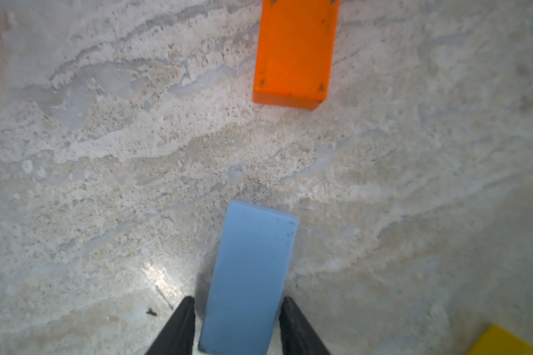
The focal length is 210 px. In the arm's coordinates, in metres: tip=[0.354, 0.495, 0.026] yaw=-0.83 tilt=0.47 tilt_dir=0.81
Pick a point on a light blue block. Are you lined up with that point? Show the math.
Light blue block: pixel (258, 234)
Where the gripper would land: (241, 308)
Error right in the image ≈ 0.008 m
Error up in the image ≈ 0.034 m
Image right, in the arm's axes = (cos(yaw), sin(yaw)) = (cos(-0.83), sin(-0.83)) = (0.675, -0.738)
Image up, in the arm's axes = (-sin(yaw), cos(yaw)) = (0.738, 0.675)
Move = error right · image right + error up · image up = 0.008 · (0.675, -0.738) + 0.034 · (0.738, 0.675) = (0.030, 0.017) m
Target = tip + move = (0.354, 0.495) + (0.030, 0.017) = (0.384, 0.512) m
Distance to move = √(0.030² + 0.017²) = 0.034 m
Lined up (within 0.02 m)? 0.034 ≥ 0.02, so no
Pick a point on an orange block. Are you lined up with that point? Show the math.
Orange block: pixel (298, 28)
Where the gripper would land: (241, 308)
Error right in the image ≈ 0.021 m
Error up in the image ≈ 0.108 m
Image right, in the arm's axes = (cos(yaw), sin(yaw)) = (cos(-0.83), sin(-0.83)) = (0.675, -0.738)
Image up, in the arm's axes = (-sin(yaw), cos(yaw)) = (0.738, 0.675)
Move = error right · image right + error up · image up = 0.021 · (0.675, -0.738) + 0.108 · (0.738, 0.675) = (0.094, 0.057) m
Target = tip + move = (0.354, 0.495) + (0.094, 0.057) = (0.448, 0.552) m
Distance to move = √(0.094² + 0.057²) = 0.110 m
Lined up (within 0.02 m)? 0.110 ≥ 0.02, so no
